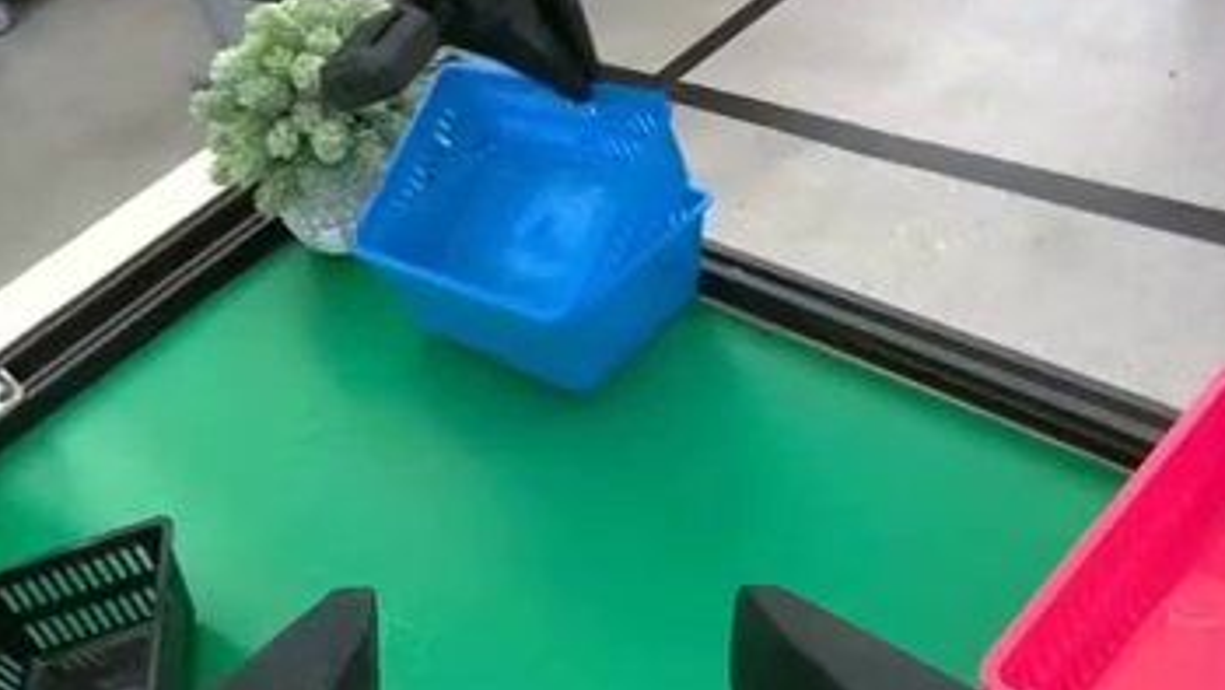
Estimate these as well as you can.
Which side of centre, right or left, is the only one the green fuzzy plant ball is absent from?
Right

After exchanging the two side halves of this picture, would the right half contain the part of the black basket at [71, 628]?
Yes

